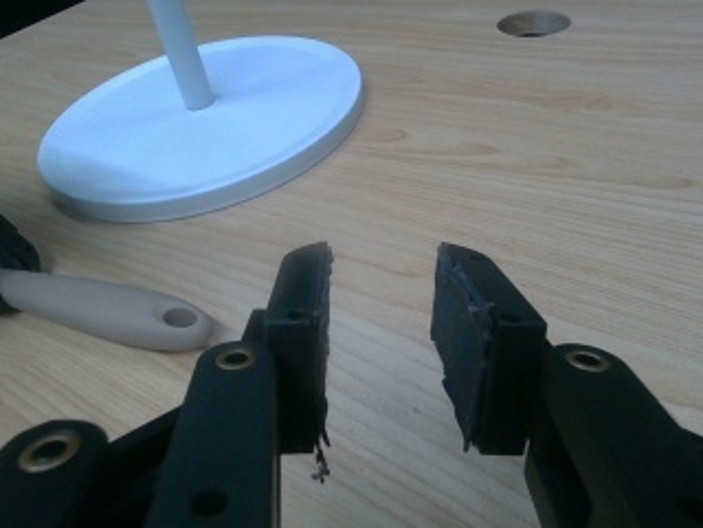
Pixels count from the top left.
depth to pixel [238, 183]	23.5 cm
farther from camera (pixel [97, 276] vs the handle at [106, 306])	Pixel [97, 276]
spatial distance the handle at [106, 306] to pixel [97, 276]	4.4 cm
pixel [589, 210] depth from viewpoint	20.5 cm
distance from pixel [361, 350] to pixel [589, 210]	11.7 cm
